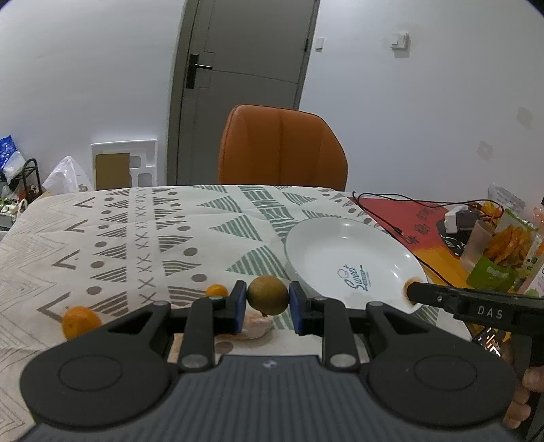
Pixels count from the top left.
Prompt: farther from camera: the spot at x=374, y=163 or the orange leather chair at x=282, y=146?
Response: spot at x=374, y=163

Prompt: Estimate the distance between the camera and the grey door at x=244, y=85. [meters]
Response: 1.452

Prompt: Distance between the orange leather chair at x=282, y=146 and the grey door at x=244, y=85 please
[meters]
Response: 0.936

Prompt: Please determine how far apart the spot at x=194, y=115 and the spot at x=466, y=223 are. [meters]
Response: 1.528

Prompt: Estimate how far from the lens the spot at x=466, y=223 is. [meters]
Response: 0.512

